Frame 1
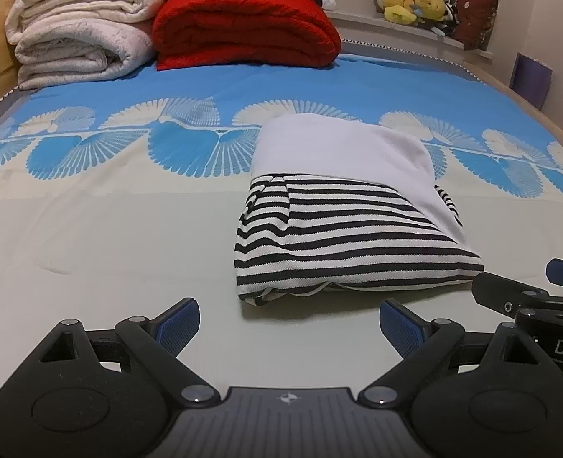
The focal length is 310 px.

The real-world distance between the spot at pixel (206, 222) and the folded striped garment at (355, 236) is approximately 7 in.
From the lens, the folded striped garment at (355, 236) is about 11 in away.
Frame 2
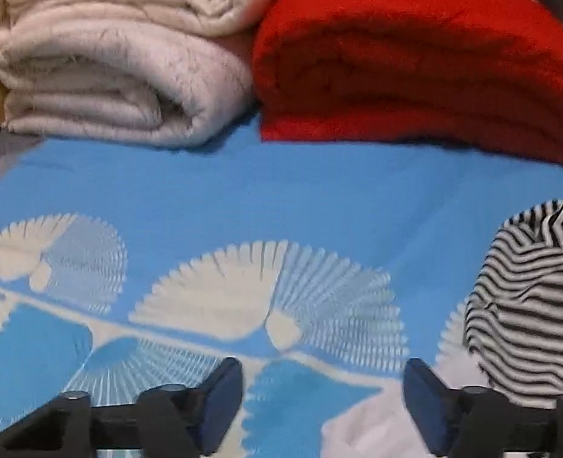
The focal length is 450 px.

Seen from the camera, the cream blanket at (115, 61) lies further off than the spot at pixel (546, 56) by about 5 in.
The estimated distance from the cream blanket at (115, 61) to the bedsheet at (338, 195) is 16 in.
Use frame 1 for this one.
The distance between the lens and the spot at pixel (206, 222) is 14 in.
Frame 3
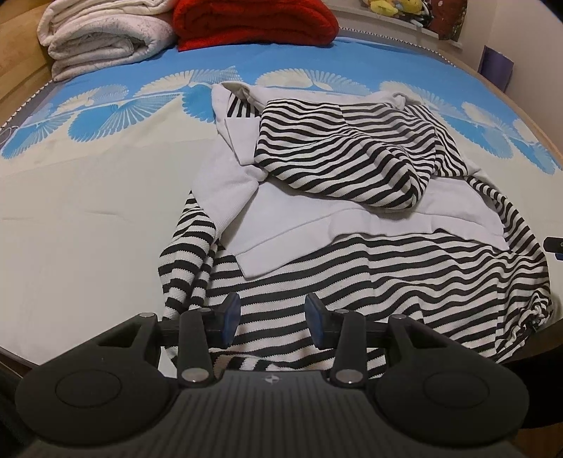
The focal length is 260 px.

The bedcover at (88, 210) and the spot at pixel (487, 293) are 19 in apart.
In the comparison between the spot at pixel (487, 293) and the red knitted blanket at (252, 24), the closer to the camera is the spot at pixel (487, 293).
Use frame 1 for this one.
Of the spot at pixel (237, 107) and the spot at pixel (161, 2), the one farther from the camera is the spot at pixel (161, 2).
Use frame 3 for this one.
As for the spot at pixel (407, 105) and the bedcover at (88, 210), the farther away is the spot at pixel (407, 105).
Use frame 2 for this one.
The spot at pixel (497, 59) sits 20 in from the camera.
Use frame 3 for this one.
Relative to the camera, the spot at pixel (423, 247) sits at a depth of 10 in.
